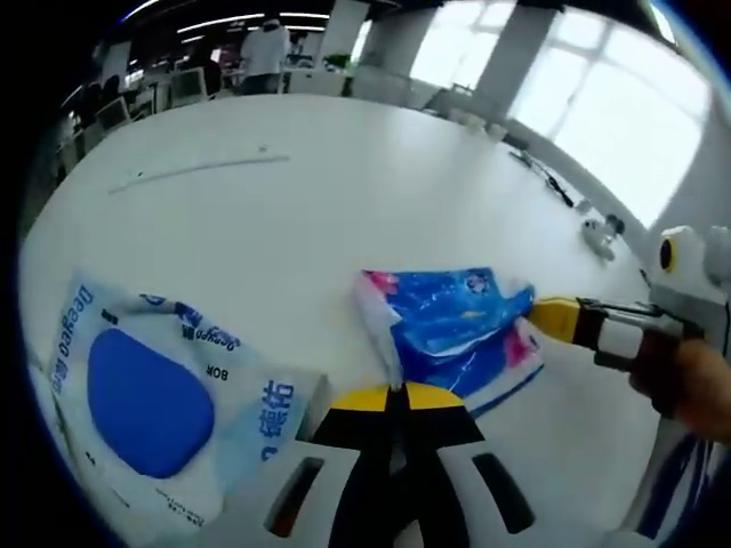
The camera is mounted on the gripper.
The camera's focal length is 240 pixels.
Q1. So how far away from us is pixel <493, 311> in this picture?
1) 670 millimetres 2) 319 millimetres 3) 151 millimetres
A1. 3)

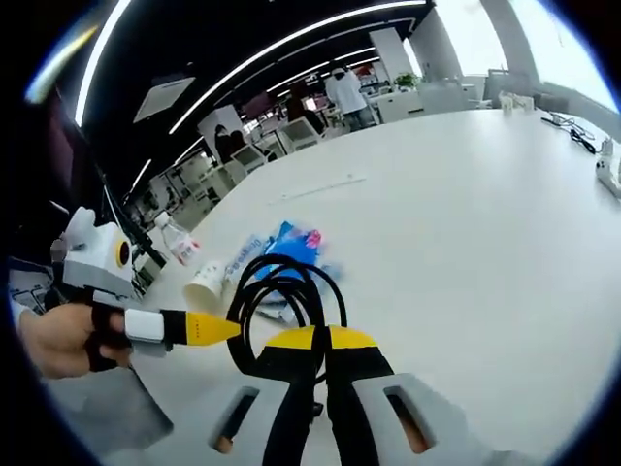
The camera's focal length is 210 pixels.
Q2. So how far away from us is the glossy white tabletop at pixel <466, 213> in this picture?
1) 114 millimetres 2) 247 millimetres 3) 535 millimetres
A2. 2)

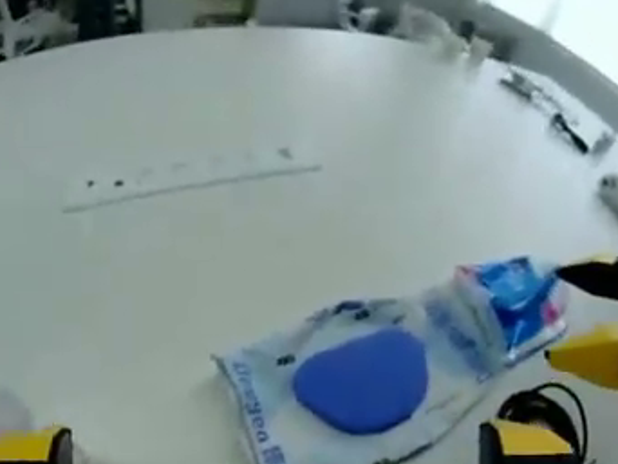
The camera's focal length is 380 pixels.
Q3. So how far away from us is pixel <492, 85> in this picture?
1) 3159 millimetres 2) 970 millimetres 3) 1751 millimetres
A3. 2)

